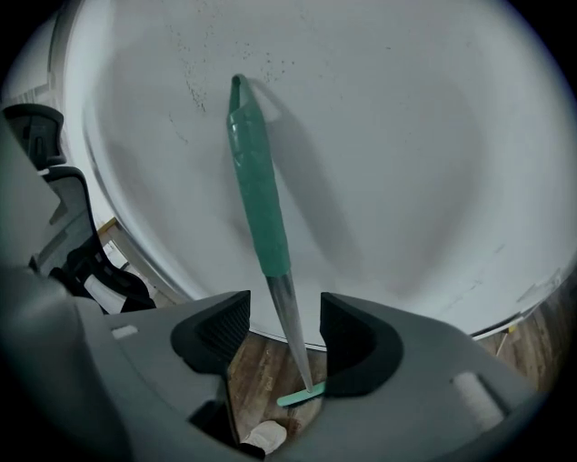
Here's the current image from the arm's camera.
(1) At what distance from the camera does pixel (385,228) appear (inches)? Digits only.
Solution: 3.1
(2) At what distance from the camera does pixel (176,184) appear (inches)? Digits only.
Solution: 4.5
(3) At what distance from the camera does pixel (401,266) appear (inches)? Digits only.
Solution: 3.6
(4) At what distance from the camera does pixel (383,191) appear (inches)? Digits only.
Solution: 2.6
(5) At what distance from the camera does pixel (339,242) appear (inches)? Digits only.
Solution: 3.9
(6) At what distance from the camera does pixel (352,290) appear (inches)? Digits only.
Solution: 5.0
